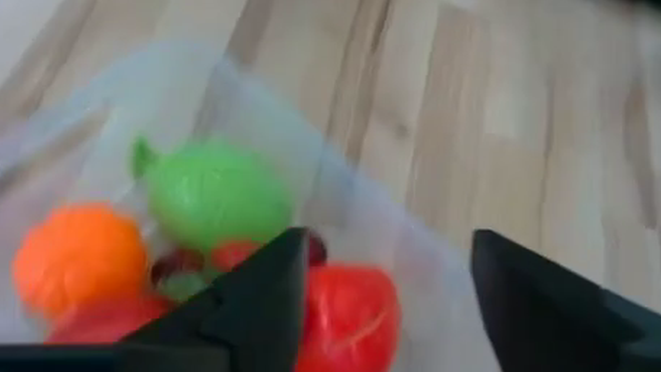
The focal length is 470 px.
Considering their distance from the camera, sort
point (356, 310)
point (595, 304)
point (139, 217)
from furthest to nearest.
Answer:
point (139, 217), point (356, 310), point (595, 304)

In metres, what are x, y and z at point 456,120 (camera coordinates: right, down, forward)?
(0.085, -0.044, 0.310)

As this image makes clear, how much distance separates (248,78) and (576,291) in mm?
250

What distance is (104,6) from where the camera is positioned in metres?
0.290

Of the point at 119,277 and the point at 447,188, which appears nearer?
the point at 119,277

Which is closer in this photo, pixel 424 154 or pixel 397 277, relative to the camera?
pixel 397 277

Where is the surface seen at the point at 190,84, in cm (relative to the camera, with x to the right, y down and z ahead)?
(-8.4, -6.1, 28.1)

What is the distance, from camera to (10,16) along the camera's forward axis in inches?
10.80

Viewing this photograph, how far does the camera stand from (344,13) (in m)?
0.326

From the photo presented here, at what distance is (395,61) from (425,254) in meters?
0.134

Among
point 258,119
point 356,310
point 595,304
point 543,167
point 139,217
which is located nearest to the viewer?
point 595,304

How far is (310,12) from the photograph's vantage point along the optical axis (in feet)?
1.049

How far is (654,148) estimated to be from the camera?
1.100ft

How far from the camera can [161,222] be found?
0.220 meters

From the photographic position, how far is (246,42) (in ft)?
0.984

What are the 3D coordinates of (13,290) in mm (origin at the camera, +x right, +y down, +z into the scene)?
(-147, 48, 223)

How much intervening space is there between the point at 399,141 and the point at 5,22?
0.243 m

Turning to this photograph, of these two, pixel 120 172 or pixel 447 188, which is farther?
pixel 447 188

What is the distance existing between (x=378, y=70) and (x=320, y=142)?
0.232ft

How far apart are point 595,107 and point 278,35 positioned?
0.238 metres

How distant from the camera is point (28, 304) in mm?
194

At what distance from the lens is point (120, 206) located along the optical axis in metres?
0.247

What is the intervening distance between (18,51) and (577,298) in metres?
0.307
